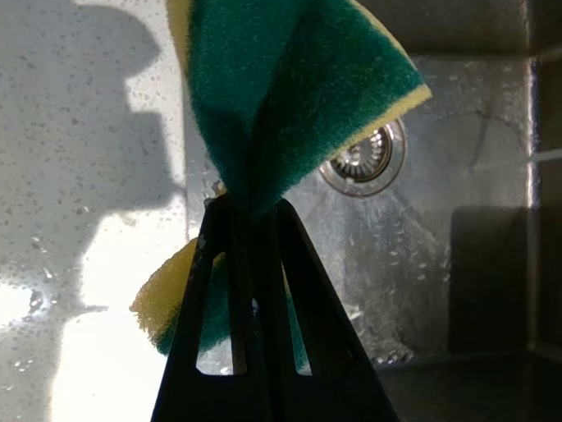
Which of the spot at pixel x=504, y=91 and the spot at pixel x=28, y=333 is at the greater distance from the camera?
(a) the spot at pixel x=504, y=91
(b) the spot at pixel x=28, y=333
a
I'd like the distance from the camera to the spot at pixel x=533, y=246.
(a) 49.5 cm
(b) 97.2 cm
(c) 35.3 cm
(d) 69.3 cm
d
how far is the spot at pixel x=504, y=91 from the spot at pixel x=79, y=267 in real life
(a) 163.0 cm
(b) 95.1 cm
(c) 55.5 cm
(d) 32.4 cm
c
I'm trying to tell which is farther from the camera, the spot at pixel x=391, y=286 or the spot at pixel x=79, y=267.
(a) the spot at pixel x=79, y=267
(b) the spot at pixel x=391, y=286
b
